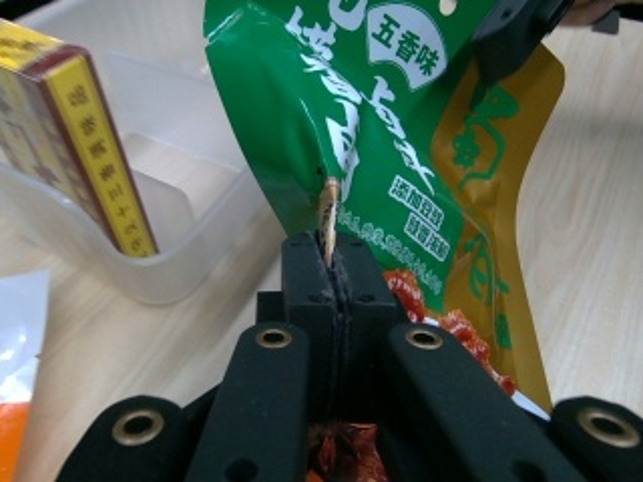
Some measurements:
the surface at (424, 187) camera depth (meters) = 0.143
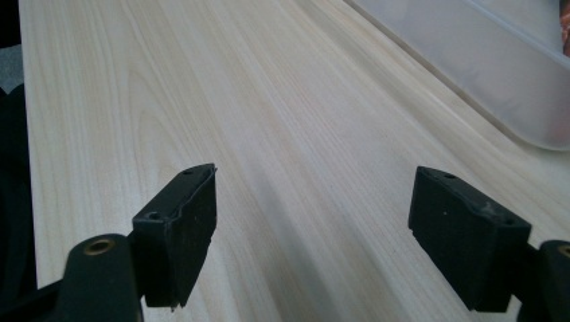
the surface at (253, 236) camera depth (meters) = 0.137
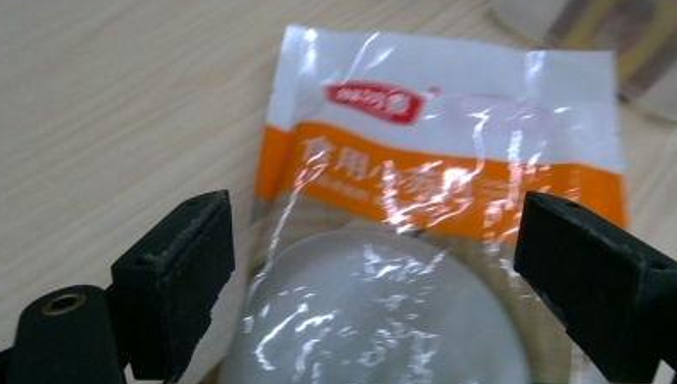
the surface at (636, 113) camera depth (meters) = 0.192
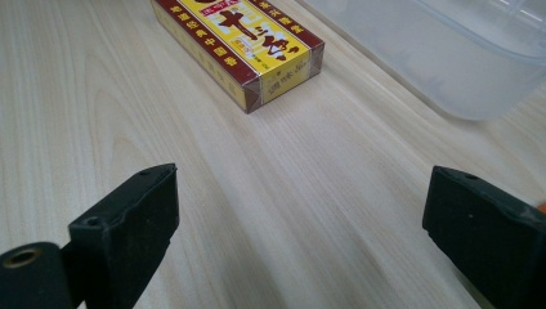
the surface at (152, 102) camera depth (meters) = 0.172
